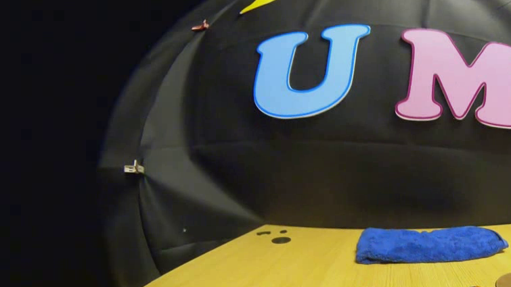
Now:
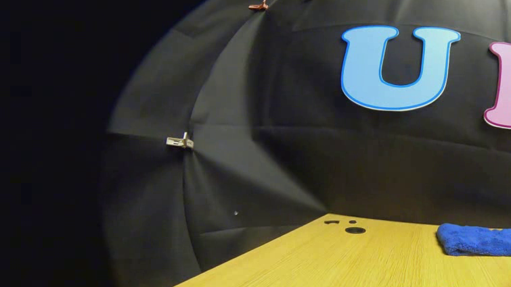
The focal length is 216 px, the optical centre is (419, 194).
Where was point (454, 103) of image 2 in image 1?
[364, 101]
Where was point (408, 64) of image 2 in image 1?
[314, 67]
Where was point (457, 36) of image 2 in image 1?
[367, 30]
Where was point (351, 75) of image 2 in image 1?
[262, 86]
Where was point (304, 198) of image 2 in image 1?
[241, 212]
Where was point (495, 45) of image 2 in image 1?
[408, 33]
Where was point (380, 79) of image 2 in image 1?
[287, 86]
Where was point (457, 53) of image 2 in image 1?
[367, 48]
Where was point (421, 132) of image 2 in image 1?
[332, 134]
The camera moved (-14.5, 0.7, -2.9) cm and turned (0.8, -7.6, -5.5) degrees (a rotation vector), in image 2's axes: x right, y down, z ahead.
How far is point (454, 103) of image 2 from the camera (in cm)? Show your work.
Match in image 1: (364, 101)
Lens distortion: too large to triangulate
Depth by eye ~ 53.7 cm
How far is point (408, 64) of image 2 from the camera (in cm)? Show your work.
Match in image 1: (314, 67)
Lens distortion: too large to triangulate
Depth by eye ~ 49.4 cm
